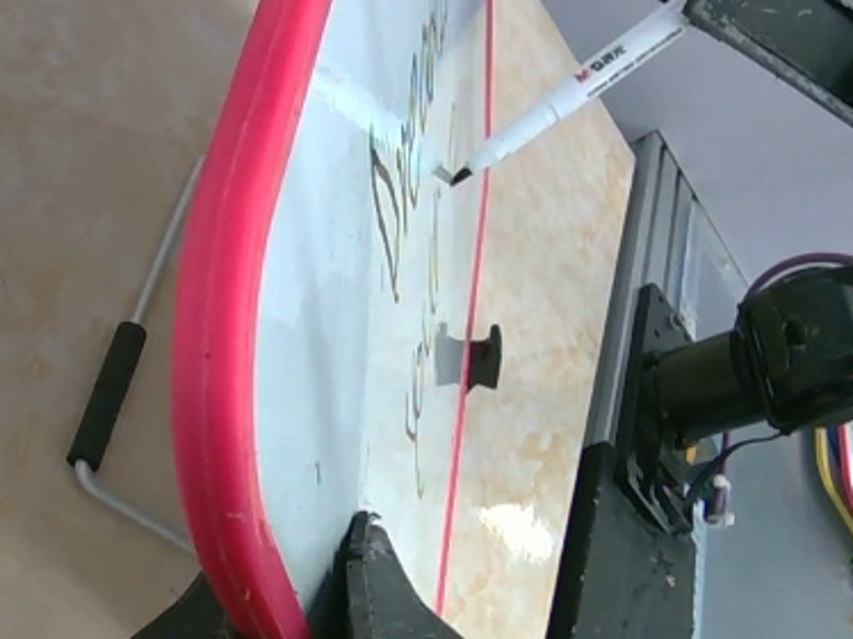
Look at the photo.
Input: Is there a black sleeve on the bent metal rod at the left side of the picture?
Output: Yes, there is.
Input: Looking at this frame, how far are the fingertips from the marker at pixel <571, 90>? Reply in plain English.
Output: Distance is 181 mm.
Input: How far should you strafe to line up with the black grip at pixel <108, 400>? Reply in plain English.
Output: Probably 60 mm left.
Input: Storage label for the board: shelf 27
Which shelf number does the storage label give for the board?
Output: The label says the board goes on shelf 27.
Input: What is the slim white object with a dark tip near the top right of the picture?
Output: It is a white marker.
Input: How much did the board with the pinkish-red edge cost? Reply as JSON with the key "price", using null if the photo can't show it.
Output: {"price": null}
